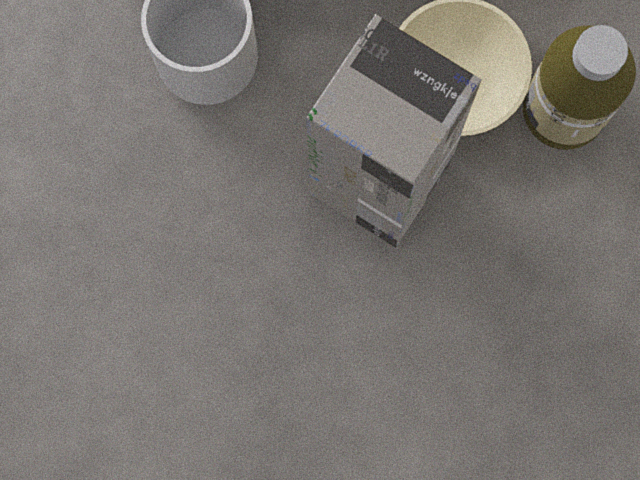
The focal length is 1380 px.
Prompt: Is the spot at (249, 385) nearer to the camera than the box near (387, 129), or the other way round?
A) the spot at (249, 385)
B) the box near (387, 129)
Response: B) the box near (387, 129)

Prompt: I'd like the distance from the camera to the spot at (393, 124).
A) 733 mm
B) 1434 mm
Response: A) 733 mm

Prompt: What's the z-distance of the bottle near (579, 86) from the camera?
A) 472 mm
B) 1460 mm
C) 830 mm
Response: C) 830 mm

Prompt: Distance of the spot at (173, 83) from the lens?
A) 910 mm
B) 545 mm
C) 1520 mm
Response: A) 910 mm

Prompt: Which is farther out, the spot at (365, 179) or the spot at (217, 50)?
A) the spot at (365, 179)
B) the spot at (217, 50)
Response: B) the spot at (217, 50)

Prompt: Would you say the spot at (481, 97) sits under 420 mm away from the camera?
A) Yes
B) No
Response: B) No

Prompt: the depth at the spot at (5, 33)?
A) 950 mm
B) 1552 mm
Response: A) 950 mm

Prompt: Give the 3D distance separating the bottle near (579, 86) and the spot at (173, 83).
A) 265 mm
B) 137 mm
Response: A) 265 mm

